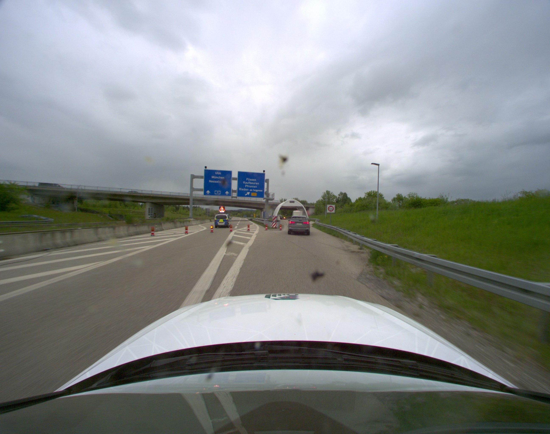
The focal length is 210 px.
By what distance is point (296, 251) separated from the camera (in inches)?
346

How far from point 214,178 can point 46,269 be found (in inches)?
1363

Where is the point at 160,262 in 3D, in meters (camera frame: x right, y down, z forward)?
(-4.00, 1.55, 6.95)

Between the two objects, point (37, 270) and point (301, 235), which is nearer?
point (37, 270)

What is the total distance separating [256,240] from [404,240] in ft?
28.1

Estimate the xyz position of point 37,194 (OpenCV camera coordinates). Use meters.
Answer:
(-59.80, -5.20, 50.97)

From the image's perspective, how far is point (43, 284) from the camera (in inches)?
184

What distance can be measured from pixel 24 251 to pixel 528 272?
16925mm

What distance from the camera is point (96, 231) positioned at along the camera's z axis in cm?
1278

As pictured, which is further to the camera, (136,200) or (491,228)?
(136,200)

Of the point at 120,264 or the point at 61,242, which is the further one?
the point at 61,242

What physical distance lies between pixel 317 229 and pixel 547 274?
21.7 meters

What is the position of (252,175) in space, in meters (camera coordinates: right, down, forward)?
(-5.24, -7.91, 40.49)

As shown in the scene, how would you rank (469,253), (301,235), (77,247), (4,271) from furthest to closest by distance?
(301,235), (77,247), (469,253), (4,271)

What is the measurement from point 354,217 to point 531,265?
82.9 feet

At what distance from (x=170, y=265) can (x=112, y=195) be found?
224ft

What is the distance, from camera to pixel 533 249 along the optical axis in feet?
21.3

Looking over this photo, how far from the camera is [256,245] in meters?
10.7

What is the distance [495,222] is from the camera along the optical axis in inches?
405

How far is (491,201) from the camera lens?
17.2 m

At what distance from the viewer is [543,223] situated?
8.83m

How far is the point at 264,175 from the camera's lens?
1610 inches

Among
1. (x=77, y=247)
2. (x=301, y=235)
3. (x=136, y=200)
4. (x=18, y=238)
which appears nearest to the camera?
(x=18, y=238)
